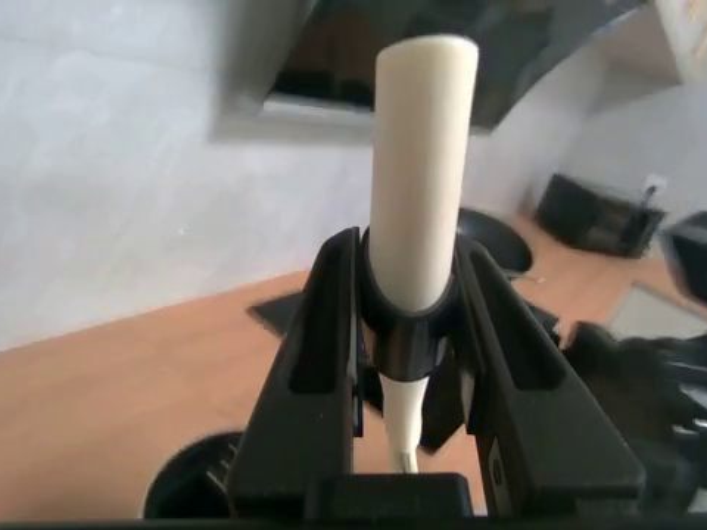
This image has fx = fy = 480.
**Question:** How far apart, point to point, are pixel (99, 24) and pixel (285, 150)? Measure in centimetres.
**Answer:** ~37.6 centimetres

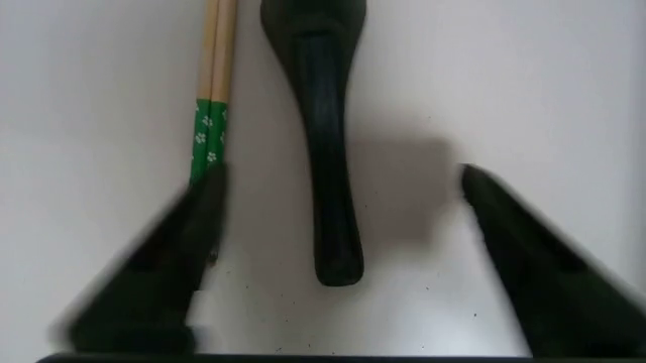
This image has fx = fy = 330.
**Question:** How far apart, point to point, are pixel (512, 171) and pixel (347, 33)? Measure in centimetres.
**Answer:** ~10.4 centimetres

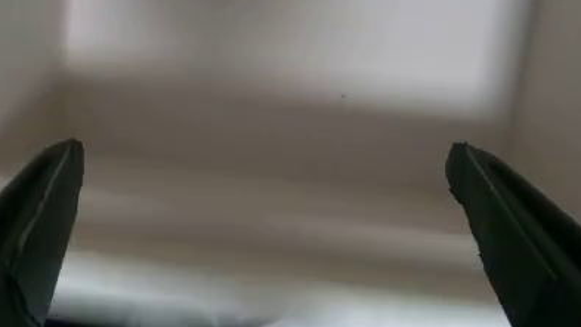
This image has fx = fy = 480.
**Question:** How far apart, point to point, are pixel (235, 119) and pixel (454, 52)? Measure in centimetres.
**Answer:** ~16.1 centimetres

